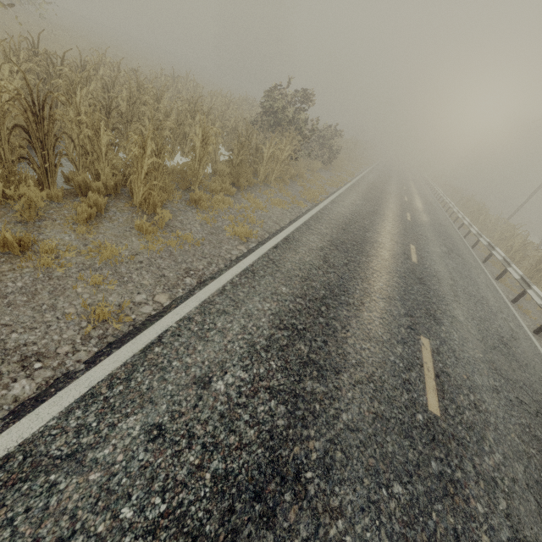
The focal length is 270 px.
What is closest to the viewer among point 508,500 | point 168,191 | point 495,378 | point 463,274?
point 508,500

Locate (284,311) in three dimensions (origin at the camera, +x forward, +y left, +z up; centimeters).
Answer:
(437, -23, -65)

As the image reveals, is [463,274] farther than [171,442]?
Yes

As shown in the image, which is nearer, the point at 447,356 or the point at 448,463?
the point at 448,463

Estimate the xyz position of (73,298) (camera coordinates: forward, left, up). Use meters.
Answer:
(3.39, 2.47, -0.34)

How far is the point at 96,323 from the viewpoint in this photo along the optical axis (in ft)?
10.3

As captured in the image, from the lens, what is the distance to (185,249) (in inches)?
200

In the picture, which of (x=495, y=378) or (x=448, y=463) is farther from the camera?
(x=495, y=378)

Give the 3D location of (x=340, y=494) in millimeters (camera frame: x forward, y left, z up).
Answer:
(2492, -643, -2060)

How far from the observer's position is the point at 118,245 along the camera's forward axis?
14.7 feet

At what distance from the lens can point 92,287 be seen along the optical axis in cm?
363

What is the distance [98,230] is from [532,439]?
299 inches

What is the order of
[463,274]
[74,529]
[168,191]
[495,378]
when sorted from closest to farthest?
1. [74,529]
2. [495,378]
3. [168,191]
4. [463,274]

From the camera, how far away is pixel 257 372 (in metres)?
3.26

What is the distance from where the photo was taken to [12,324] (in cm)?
287

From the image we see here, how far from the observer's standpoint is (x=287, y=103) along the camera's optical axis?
1277 centimetres

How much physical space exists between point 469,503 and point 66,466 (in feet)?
12.7

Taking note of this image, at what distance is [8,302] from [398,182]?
28.5 metres

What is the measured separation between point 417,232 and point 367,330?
365 inches

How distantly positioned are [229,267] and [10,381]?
3.15 m

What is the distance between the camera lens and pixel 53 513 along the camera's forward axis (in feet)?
5.97
